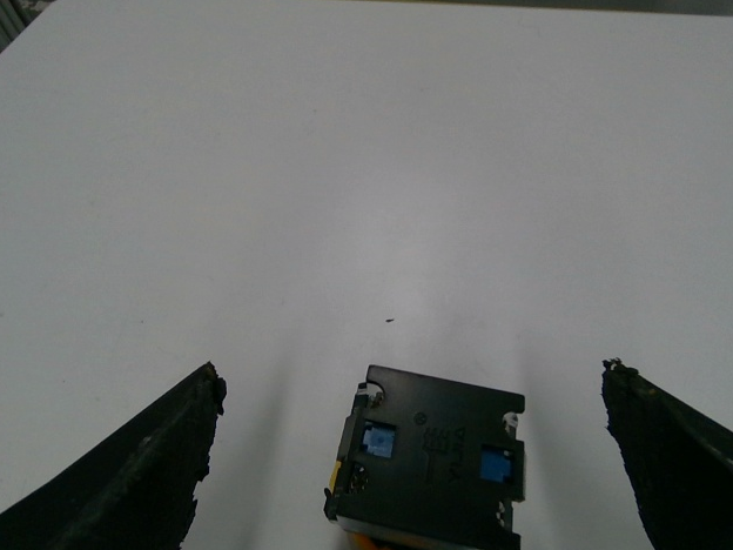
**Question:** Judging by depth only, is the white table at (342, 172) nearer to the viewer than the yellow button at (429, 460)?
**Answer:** no

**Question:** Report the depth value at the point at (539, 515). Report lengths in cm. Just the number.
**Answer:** 15.2

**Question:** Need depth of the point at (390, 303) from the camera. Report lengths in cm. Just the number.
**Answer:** 20.2

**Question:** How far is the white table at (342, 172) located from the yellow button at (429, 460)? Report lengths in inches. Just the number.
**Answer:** 7.4

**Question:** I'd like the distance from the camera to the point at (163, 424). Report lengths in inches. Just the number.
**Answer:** 3.0

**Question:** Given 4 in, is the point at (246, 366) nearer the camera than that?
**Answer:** no

